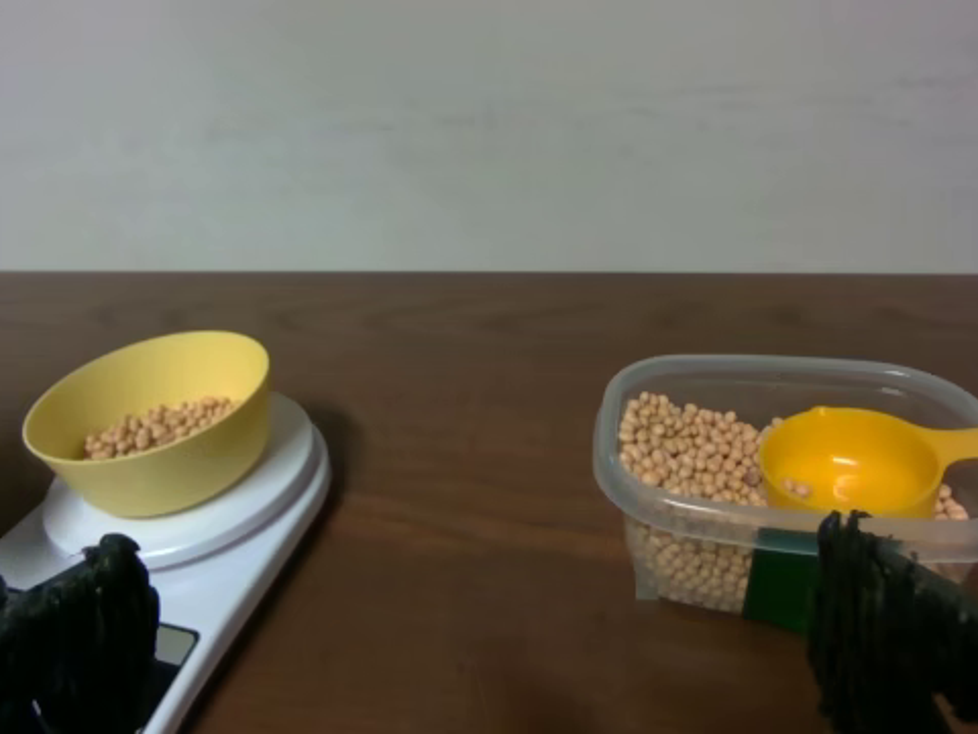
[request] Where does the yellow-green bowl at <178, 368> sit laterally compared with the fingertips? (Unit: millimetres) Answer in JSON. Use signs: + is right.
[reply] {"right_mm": -171}
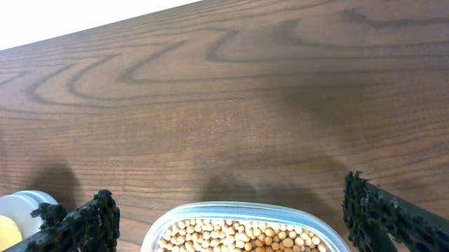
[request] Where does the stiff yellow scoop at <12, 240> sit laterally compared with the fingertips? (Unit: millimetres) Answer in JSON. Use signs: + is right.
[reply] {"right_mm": -232}
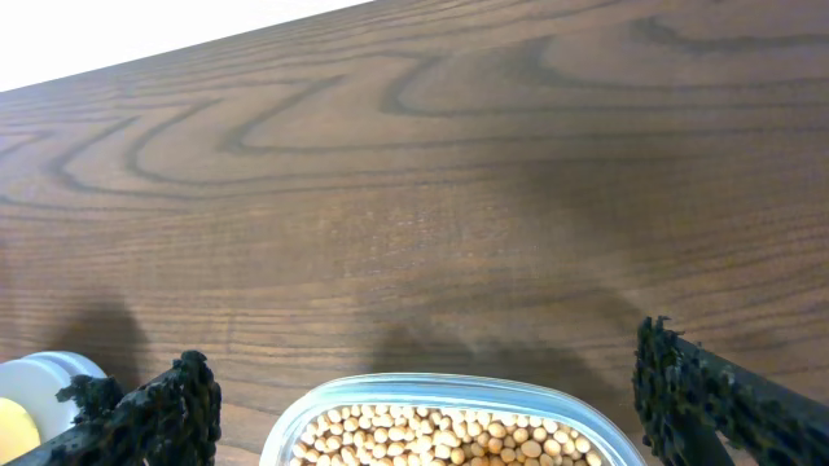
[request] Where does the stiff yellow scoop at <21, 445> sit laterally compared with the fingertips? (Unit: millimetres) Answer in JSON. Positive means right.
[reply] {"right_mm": -233}
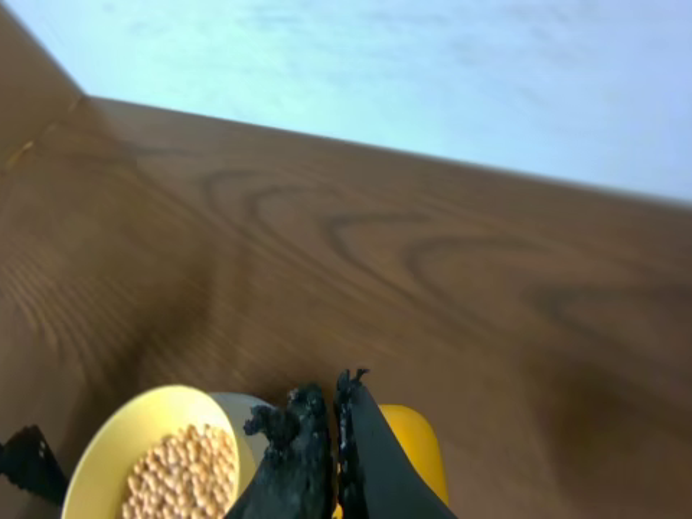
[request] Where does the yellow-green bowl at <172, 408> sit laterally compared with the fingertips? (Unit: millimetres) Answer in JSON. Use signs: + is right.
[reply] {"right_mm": -95}
